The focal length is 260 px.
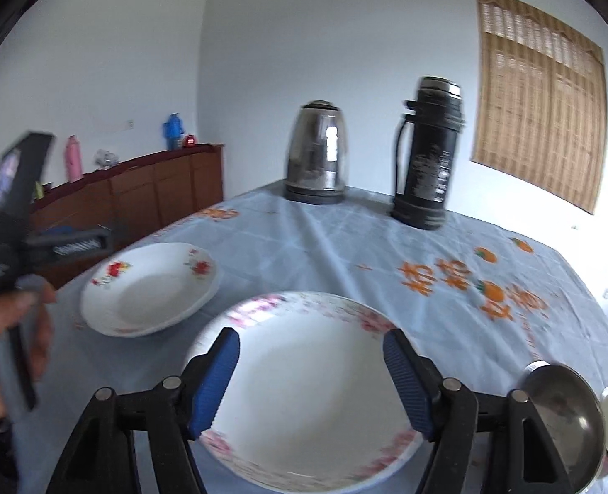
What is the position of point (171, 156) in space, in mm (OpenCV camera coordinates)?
(-1110, -776, 1843)

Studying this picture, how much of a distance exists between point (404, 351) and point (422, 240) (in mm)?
413

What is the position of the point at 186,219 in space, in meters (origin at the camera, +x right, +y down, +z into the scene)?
(-0.239, -0.059, 0.478)

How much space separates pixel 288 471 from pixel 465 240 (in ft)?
1.779

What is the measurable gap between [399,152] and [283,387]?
1.696ft

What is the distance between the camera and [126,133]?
67.08 inches

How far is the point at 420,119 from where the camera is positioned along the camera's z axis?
430 millimetres

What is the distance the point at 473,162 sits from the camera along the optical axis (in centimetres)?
140.7

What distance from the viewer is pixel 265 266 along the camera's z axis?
13.58 inches

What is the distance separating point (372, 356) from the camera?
20.0 cm

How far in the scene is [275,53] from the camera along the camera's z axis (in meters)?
1.691

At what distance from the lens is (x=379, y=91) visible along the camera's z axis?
150.0 centimetres

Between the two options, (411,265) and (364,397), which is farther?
(411,265)

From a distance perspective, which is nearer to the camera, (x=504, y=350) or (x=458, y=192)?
(x=504, y=350)

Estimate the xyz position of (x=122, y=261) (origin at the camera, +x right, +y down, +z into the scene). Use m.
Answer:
(-0.248, 0.014, 0.284)

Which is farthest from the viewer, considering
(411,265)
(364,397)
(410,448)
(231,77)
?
(231,77)

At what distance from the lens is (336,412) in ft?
0.524

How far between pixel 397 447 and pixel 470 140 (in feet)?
6.090

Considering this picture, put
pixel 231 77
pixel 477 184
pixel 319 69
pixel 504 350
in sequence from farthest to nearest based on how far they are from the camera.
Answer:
pixel 231 77 > pixel 319 69 > pixel 477 184 > pixel 504 350

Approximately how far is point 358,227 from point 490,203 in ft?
5.111

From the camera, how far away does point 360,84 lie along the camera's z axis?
1.538 metres

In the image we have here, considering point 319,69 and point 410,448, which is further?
point 319,69

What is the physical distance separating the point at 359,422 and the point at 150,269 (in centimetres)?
30.6
